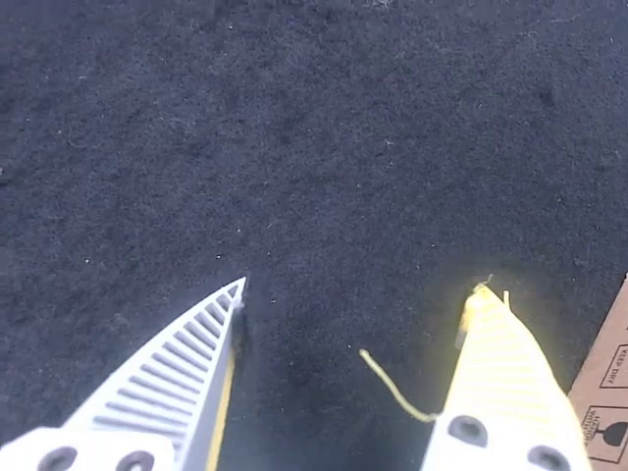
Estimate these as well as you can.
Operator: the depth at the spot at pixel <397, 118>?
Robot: 9 in.
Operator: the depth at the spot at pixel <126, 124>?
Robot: 7 in.
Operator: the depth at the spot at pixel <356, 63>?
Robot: 9 in.
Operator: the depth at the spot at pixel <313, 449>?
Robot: 6 in.
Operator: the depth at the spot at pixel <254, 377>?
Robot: 7 in.
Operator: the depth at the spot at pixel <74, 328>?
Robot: 6 in.
